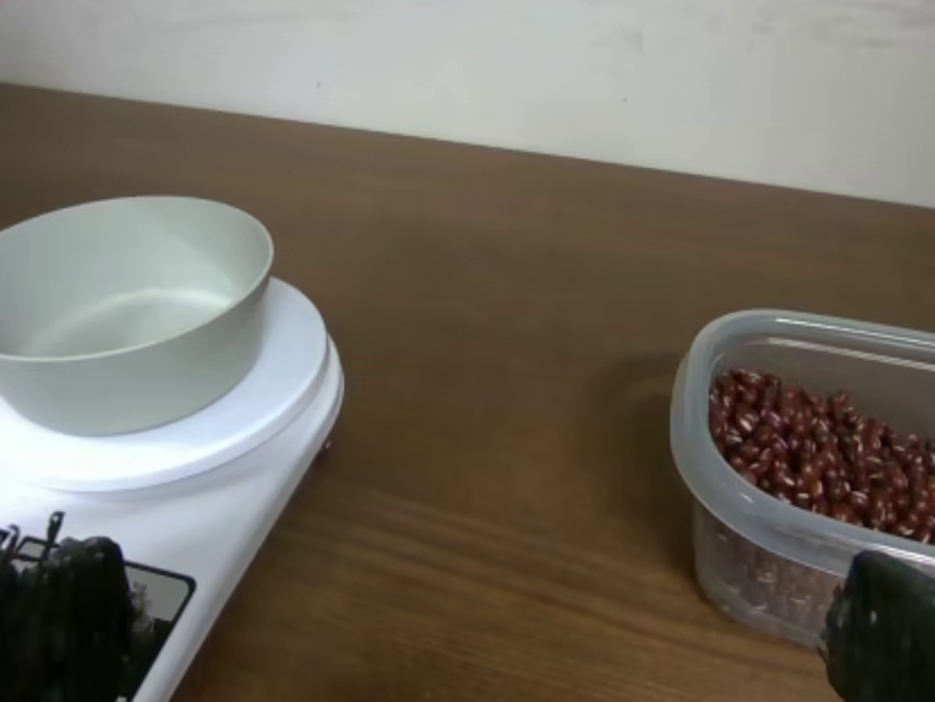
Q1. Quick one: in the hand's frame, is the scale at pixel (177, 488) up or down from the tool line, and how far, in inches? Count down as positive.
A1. 4

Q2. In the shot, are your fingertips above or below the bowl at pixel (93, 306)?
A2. Below.

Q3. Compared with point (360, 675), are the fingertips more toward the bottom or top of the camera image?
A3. Top.

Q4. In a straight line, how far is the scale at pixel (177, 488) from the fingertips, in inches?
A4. 8

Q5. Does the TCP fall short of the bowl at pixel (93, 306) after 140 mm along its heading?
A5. Yes.

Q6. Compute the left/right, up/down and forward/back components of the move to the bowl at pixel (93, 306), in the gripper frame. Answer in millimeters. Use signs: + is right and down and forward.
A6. (-181, 63, 228)

